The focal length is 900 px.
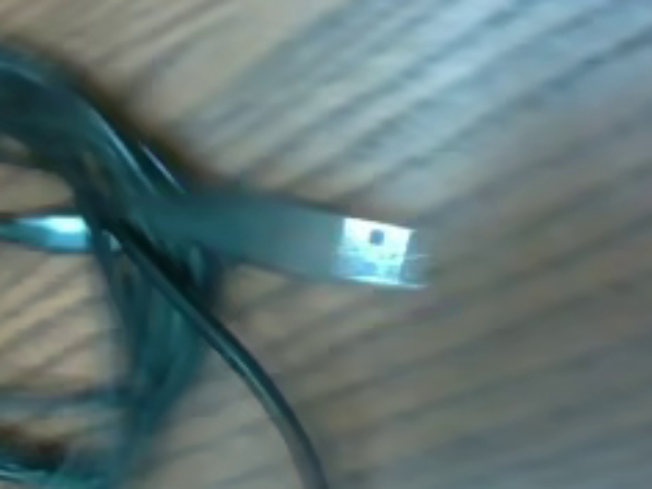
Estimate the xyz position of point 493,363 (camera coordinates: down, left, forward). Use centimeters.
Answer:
(2.4, -3.2, 18.7)

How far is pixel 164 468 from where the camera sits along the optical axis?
207mm

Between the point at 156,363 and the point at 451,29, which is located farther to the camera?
the point at 156,363

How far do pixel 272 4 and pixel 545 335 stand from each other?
8.6 centimetres

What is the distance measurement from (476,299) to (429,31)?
53mm

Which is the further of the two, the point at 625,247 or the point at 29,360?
the point at 29,360

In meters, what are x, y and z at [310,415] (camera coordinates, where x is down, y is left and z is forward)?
(0.037, 0.004, 0.197)

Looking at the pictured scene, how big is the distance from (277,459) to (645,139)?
9.7cm

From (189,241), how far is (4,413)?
2.75 inches

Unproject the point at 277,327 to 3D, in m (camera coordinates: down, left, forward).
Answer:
(0.018, 0.011, 0.197)

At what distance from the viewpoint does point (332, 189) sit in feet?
0.629

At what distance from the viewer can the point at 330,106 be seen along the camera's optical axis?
190 mm

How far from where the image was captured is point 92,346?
0.682 feet

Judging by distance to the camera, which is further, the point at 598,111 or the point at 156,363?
the point at 156,363

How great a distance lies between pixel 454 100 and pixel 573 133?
0.022 meters

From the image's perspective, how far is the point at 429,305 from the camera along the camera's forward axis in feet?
0.620

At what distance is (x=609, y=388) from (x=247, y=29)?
101 mm

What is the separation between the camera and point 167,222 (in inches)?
7.72

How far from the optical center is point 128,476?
209mm

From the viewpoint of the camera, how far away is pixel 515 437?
18.7 centimetres

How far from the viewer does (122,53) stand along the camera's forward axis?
20.0 centimetres
